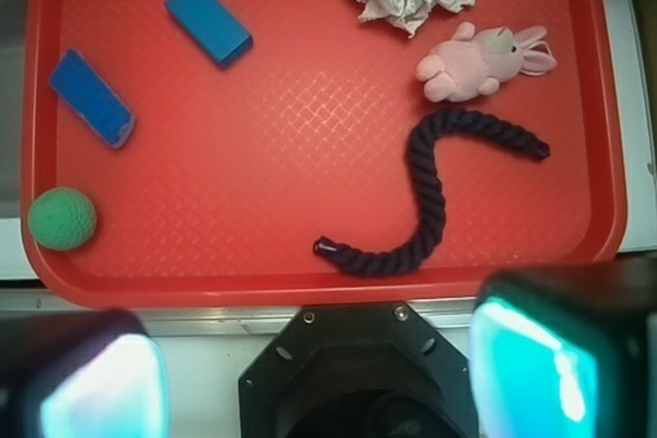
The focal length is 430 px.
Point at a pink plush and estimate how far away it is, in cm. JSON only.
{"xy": [482, 65], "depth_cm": 27.0}
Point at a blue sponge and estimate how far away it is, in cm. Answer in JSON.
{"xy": [93, 97], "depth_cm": 28.0}
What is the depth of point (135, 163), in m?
0.292
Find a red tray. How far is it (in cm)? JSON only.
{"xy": [318, 284], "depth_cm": 28.0}
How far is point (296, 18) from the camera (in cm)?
30.1
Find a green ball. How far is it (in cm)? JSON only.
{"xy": [64, 219], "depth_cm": 26.7}
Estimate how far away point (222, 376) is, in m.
0.284
